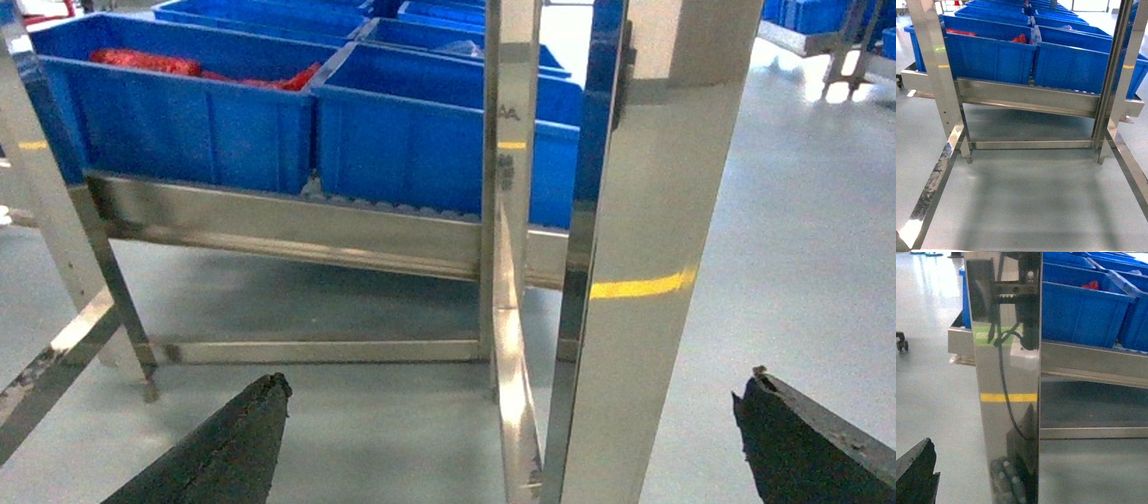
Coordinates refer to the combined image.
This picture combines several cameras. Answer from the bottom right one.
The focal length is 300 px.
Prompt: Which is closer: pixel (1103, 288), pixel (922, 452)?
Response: pixel (922, 452)

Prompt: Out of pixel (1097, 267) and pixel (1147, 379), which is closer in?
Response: pixel (1147, 379)

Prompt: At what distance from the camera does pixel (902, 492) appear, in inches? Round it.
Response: 3 inches

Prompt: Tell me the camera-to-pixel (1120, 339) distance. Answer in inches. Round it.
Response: 35 inches

